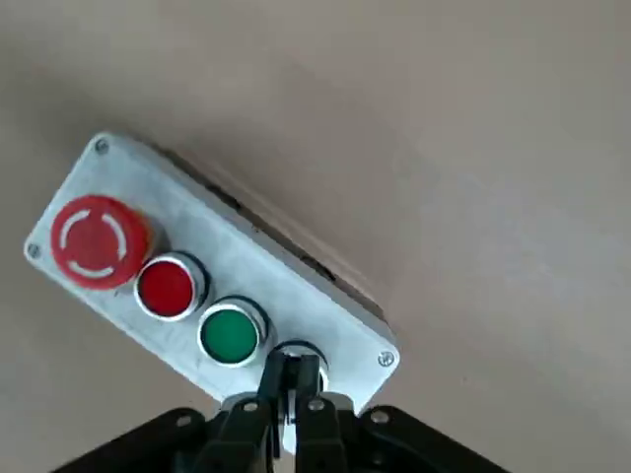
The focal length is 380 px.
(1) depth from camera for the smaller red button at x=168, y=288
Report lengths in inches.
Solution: around 6.1 inches
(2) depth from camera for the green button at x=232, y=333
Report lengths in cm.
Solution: around 15.6 centimetres
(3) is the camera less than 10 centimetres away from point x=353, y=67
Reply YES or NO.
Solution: NO
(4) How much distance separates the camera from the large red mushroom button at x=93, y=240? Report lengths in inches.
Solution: around 5.8 inches
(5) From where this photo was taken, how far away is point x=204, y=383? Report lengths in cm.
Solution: around 17.1 centimetres
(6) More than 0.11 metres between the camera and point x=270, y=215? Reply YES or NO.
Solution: YES
